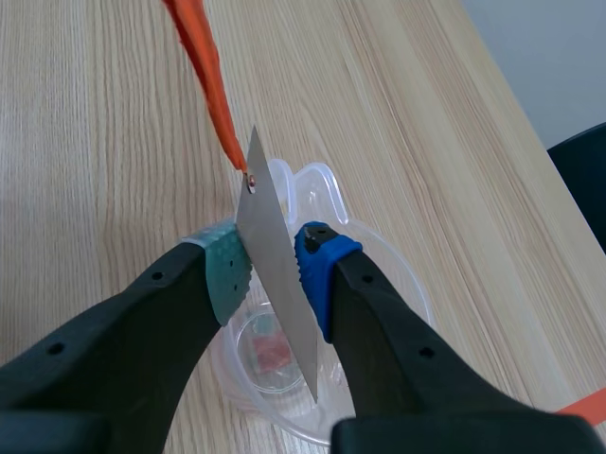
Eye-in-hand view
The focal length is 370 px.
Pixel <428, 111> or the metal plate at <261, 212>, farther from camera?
pixel <428, 111>

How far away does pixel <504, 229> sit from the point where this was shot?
approx. 35.4 cm

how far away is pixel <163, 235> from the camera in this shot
approx. 22.5 cm

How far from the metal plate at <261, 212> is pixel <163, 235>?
approx. 13.6 cm

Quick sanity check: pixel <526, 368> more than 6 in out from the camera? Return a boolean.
true

